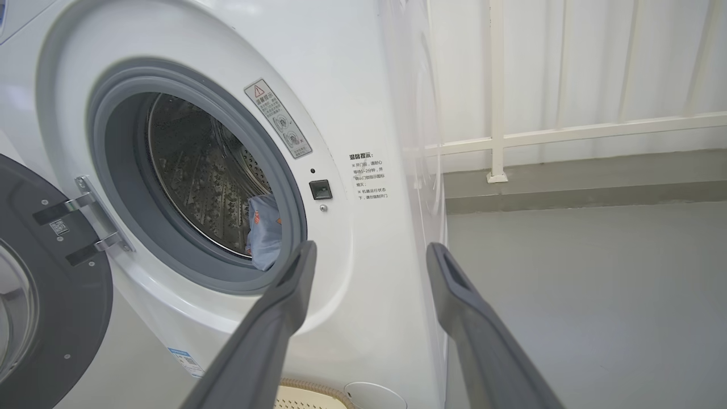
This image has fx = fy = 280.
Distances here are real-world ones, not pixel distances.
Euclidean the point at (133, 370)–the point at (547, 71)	143 cm
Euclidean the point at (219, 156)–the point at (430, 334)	60 cm
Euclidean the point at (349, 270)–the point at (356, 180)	12 cm
